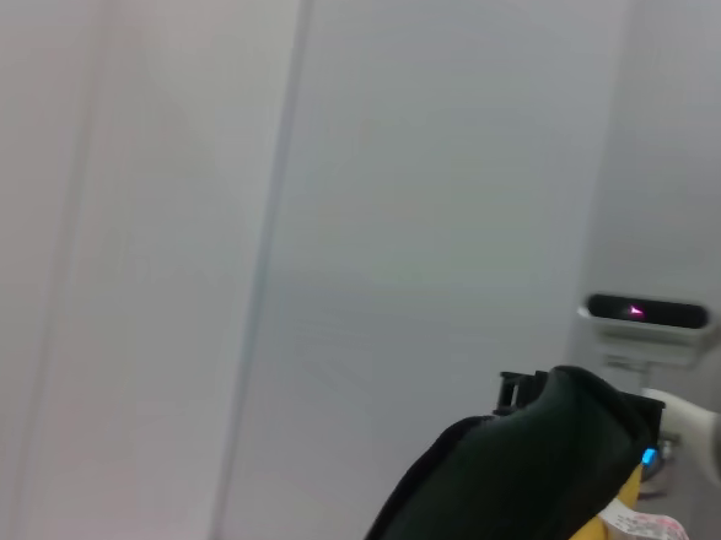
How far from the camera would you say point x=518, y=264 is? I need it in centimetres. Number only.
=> 95.5
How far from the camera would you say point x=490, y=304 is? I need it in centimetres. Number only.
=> 95.2
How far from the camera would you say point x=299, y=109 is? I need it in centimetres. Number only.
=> 94.7
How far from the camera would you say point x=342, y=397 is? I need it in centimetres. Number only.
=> 95.3
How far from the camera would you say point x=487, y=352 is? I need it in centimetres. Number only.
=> 95.1
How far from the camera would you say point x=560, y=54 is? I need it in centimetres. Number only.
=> 95.6
